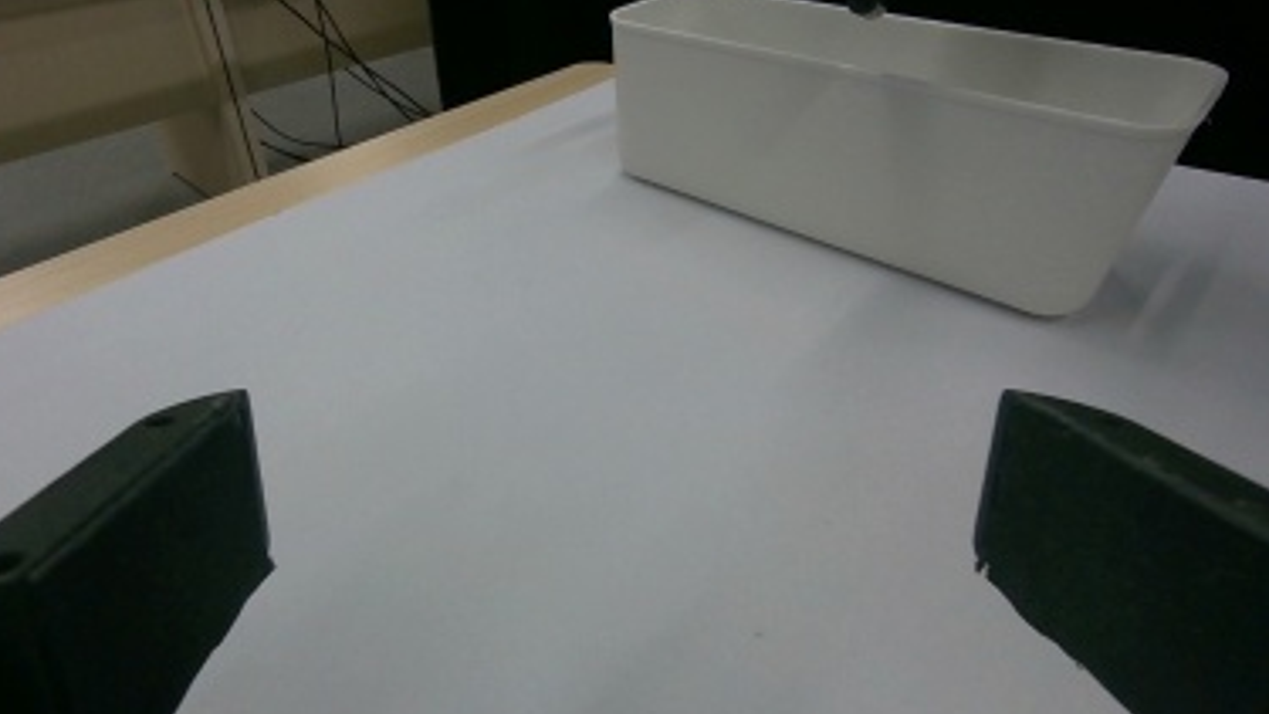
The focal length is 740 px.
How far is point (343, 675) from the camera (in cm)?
21.2
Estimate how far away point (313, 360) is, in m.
0.328
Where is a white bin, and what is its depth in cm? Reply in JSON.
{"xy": [928, 160], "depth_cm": 32.8}
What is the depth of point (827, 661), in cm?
21.3
